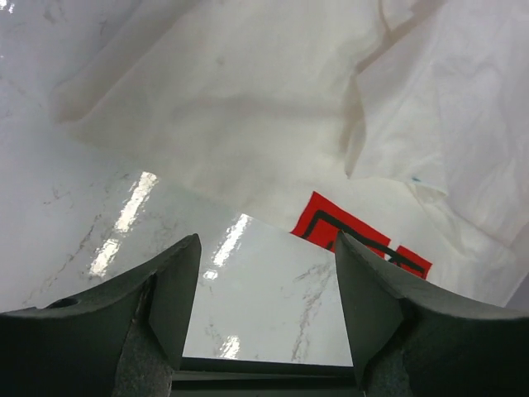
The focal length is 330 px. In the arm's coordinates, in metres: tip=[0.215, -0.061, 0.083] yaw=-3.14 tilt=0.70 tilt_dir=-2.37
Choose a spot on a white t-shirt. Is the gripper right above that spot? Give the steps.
White t-shirt: pixel (247, 117)
Spot straight below the gripper: (203, 186)
Gap right in the image ≈ 0.032 m
Gap up in the image ≈ 0.042 m
Image right, in the arm's axes = (cos(yaw), sin(yaw)) = (cos(-3.14), sin(-3.14)) = (-1.000, -0.002)
Image up, in the arm's axes = (-sin(yaw), cos(yaw)) = (0.002, -1.000)
Move = gap right · image right + gap up · image up = 0.032 · (-1.000, -0.002) + 0.042 · (0.002, -1.000) = (-0.032, -0.042) m
Target = tip + move = (0.215, -0.061) + (-0.032, -0.042) = (0.183, -0.103) m
Distance to move = √((-0.032)² + (-0.042)²) = 0.053 m
Lined up (within 0.02 m)? 0.053 ≥ 0.02, so no
